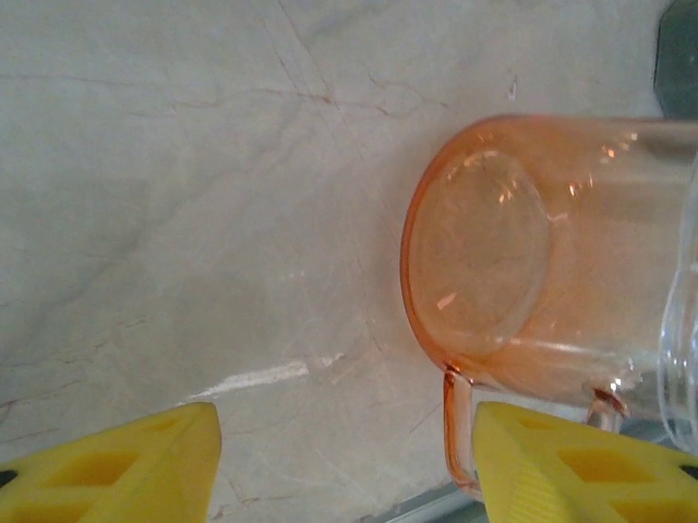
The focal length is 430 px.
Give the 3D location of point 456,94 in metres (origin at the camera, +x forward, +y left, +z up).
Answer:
(0.162, -0.043, 0.064)

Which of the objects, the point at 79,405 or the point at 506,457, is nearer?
the point at 506,457

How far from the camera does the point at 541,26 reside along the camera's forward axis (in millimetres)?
183

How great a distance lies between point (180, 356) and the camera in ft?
0.393

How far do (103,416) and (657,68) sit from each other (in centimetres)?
30.2

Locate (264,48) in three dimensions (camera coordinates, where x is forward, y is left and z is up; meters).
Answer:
(0.124, 0.023, 0.062)

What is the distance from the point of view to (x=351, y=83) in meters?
0.139

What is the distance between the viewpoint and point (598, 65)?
20.6 centimetres

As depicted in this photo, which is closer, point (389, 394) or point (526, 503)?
point (526, 503)

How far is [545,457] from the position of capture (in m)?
0.065

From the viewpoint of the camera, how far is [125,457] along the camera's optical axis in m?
0.069

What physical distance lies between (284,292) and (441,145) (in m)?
0.081

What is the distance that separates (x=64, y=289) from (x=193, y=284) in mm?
31

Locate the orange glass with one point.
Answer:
(524,262)

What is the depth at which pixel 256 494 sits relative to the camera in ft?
0.445

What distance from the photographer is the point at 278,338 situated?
13.5 cm

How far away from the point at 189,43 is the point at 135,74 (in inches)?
0.67

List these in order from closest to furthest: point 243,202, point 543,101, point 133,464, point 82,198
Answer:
point 133,464 < point 82,198 < point 243,202 < point 543,101
